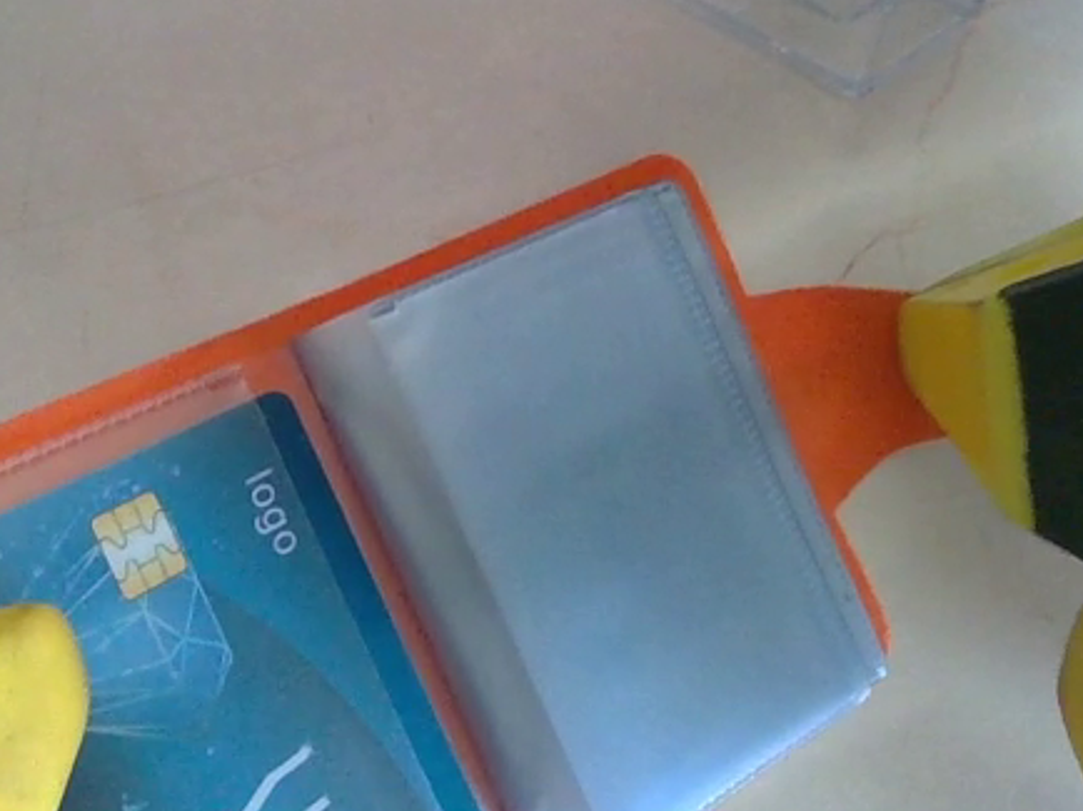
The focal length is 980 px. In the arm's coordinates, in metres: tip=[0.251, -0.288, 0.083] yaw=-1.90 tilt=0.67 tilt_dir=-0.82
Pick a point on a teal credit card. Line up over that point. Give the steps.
Teal credit card: pixel (265, 749)
Going straight down, the gripper lands at: (441, 575)
Offset right in the image: about -0.025 m
Offset up in the image: about -0.021 m
Image right, in the arm's axes = (cos(yaw), sin(yaw)) = (cos(-1.90), sin(-1.90)) = (-0.323, -0.946)
Image up, in the arm's axes = (-sin(yaw), cos(yaw)) = (0.946, -0.323)
Move = offset right * image right + offset up * image up = -0.025 * (-0.323, -0.946) + (-0.021) * (0.946, -0.323) = (-0.012, 0.030) m
Goal = tip + move = (0.251, -0.288) + (-0.012, 0.030) = (0.239, -0.258) m
Distance to move = sqrt((-0.012)^2 + 0.030^2) = 0.032 m
Already lined up (within 0.02 m)? 0.032 >= 0.02, so no
